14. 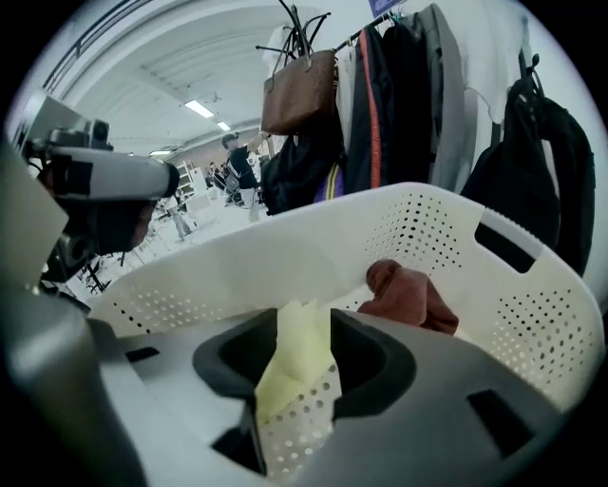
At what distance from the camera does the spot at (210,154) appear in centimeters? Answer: 373.1 cm
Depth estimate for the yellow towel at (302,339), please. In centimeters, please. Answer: 13.7 cm
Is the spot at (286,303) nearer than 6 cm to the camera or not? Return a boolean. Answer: False
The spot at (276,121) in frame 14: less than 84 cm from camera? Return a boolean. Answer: True
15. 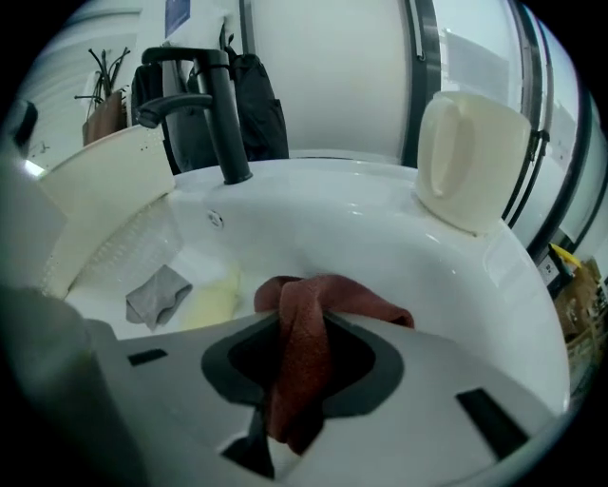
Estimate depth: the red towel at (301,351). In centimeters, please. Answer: 8.3 cm
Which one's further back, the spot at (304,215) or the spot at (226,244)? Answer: The spot at (226,244)
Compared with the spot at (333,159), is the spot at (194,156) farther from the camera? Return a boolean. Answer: True
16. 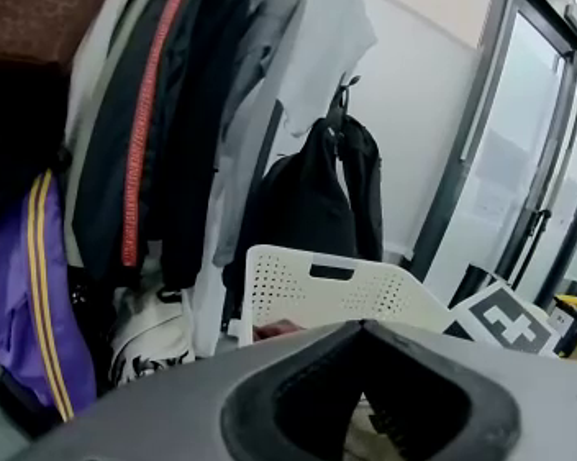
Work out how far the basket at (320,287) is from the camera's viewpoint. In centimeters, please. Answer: 36.5 cm
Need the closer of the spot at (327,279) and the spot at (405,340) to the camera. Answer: The spot at (405,340)
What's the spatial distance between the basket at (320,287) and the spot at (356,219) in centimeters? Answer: 29.4 cm
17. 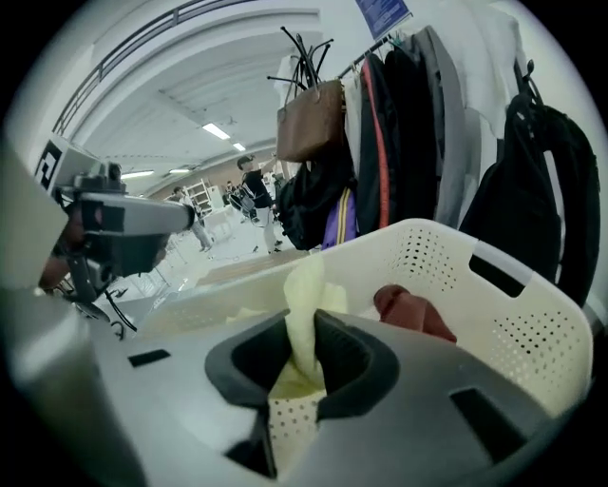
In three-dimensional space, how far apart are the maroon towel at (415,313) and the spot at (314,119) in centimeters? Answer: 60.2 cm
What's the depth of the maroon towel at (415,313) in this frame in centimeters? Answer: 13.3 cm
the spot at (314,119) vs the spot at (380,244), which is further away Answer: The spot at (314,119)
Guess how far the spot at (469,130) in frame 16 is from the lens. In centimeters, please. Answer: 95.0 cm
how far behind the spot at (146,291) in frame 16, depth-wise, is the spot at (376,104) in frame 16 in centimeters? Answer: 24.6 cm
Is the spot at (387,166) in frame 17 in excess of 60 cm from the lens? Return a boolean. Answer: False
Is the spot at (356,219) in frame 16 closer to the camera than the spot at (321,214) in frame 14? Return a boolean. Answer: False
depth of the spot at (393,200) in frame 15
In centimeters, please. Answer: 11.8 cm
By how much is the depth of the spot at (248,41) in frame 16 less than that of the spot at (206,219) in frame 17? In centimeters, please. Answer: 271.8 cm
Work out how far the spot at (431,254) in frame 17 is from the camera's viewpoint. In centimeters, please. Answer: 15.6 cm
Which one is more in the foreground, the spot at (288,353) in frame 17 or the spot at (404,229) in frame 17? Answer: The spot at (288,353) in frame 17
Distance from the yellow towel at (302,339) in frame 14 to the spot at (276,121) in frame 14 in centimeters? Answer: 64.3 cm
